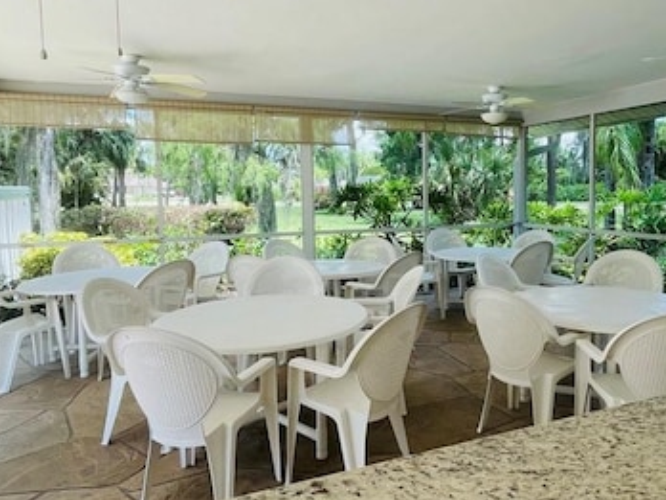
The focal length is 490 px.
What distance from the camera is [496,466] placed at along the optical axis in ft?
2.47

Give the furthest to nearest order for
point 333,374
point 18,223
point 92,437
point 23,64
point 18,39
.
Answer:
point 18,223 → point 23,64 → point 18,39 → point 92,437 → point 333,374

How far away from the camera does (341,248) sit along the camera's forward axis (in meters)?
6.05

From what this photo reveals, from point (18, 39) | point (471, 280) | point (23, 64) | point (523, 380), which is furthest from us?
point (471, 280)

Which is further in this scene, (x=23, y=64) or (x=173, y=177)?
(x=173, y=177)

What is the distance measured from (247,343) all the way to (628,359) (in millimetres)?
1558

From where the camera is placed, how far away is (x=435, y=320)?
16.3 ft

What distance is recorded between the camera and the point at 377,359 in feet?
6.59

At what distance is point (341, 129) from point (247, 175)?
1181 mm

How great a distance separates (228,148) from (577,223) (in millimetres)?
4227

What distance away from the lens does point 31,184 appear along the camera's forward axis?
5.00m

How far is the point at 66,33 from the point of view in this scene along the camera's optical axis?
324 cm

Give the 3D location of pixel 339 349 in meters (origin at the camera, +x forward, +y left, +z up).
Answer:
(2.91, -0.05, -0.57)

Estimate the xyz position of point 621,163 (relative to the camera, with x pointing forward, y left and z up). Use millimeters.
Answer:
(5157, -3230, 964)

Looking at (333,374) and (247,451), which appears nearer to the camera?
(333,374)

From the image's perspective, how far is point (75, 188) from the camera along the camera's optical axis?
512 cm

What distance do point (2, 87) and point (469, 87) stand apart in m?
4.38

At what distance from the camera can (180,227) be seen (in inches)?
213

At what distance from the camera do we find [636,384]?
1912 millimetres

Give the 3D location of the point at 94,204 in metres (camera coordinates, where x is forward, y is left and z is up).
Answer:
(5.19, 2.39, 0.48)

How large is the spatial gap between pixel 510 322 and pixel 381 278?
1.57 m

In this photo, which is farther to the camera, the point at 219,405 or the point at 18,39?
the point at 18,39

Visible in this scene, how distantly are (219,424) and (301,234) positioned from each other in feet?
12.7
